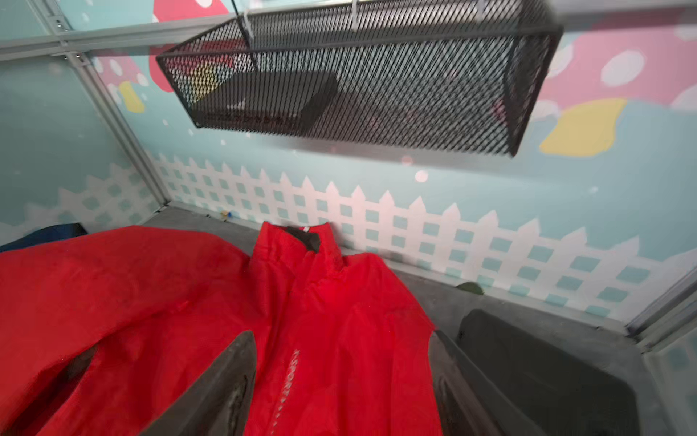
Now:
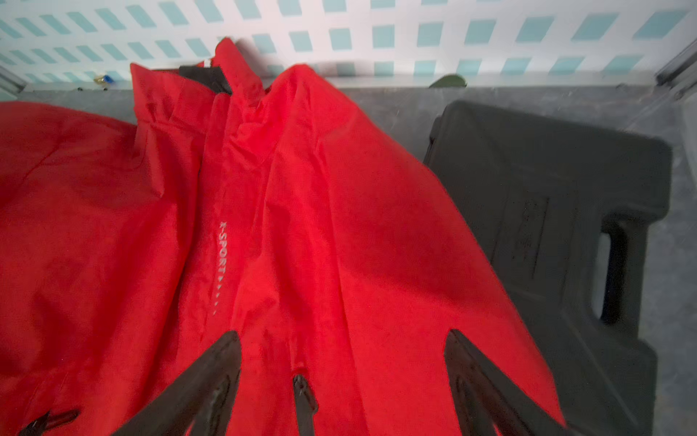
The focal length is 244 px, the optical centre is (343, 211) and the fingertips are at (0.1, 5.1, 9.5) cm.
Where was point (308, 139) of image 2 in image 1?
[375, 308]
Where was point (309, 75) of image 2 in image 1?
[380, 264]
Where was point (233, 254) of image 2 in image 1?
[298, 381]
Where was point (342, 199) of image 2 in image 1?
[402, 363]
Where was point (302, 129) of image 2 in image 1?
[372, 299]
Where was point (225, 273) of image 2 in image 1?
[287, 396]
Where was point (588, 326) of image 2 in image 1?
out of view
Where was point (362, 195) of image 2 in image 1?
[416, 362]
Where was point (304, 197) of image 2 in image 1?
[367, 349]
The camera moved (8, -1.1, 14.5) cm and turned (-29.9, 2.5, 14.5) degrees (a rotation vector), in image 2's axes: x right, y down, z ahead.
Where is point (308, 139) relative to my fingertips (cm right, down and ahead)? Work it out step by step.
Same point in image 1: (375, 308)
Lens distortion: small
Without the rotation = (375, 308) rotated by (29.9, -2.5, -14.5) degrees = (369, 168)
Shift in x = 369 - 308 = 61 px
Pixels from centre = 369 - 343 = 26 px
Depth = (focal length * move right - pixels from centre * move ahead) / shift = (244 * 8 - 26 * 14.5) / 61 = (1952 - 377) / 61 = 1575 / 61 = 25.8 cm
Right of the camera ~ -3.7 cm
Down from the camera ~ -7.0 cm
From the fingertips = (right, down, depth) - fingertips = (-3.7, -7.0, 25.8) - (0.1, 5.1, 9.5) = (-3.8, -12.1, 16.3) cm
Between the fingers? no
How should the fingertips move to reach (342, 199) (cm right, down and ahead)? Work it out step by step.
Same point in image 1: (402, 363)
Lens distortion: small
Without the rotation = (402, 363) rotated by (29.9, -2.5, -14.5) degrees = (399, 205)
Shift in x = 399 - 342 = 57 px
Pixels from centre = 399 - 343 = 56 px
Depth = (focal length * move right - pixels from centre * move ahead) / shift = (244 * 8 - 56 * 14.5) / 57 = (1952 - 812) / 57 = 1140 / 57 = 20.0 cm
Right of the camera = (x - centre x) * depth / focal length = (342 - 343) * 20.0 / 244 = -0.1 cm
Down from the camera = (y - centre y) * depth / focal length = (199 - 211) * 20.0 / 244 = -1.0 cm
From the fingertips = (right, down, depth) - fingertips = (-0.1, -1.0, 20.0) - (0.1, 5.1, 9.5) = (-0.2, -6.1, 10.5) cm
Between the fingers? no
